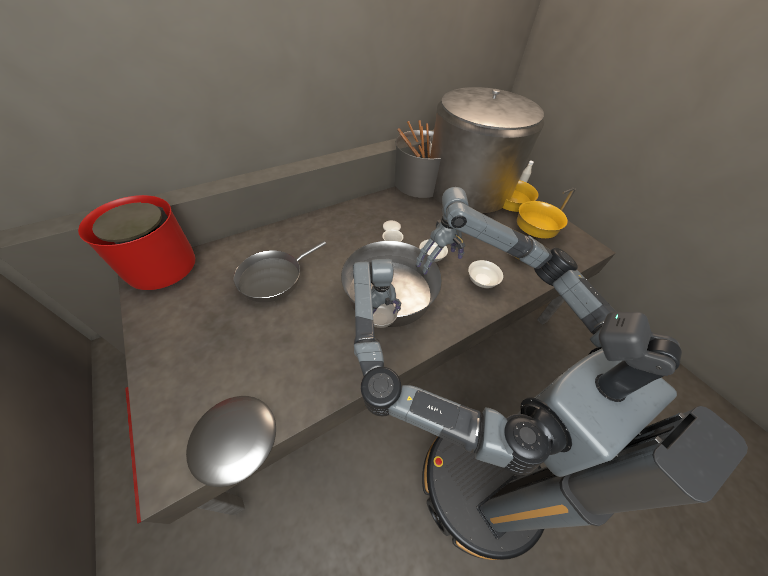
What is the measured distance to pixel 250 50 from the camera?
1534 mm

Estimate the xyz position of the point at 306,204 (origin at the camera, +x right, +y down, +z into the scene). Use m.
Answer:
(-0.479, -0.516, 1.906)

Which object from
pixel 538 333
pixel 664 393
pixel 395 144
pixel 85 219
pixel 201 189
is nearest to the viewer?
pixel 664 393

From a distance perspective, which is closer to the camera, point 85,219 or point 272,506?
point 85,219

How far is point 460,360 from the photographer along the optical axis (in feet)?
7.241

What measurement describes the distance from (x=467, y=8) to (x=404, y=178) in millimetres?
1123

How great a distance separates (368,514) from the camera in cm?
161.6

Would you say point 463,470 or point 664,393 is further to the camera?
point 463,470

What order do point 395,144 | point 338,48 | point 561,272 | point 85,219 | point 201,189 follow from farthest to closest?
point 395,144
point 338,48
point 201,189
point 85,219
point 561,272

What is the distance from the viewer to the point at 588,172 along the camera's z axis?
91.77 inches

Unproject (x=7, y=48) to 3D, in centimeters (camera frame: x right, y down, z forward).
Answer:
(-141.5, -90.0, 116.0)

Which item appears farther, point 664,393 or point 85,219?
point 85,219

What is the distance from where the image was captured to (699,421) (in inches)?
25.27

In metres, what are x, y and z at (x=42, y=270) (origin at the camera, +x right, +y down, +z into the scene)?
(-1.558, -0.080, 1.408)

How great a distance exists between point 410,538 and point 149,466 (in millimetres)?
1253

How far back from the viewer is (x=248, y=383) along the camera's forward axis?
1.237m

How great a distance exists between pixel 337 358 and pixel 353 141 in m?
1.577

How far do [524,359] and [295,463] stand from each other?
1.666m

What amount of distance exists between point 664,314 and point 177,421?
3.029 m

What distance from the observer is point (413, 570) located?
148.7 cm

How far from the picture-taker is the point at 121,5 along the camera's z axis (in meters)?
1.230

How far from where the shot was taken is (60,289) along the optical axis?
1.503 meters

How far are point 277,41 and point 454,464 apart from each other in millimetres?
2318
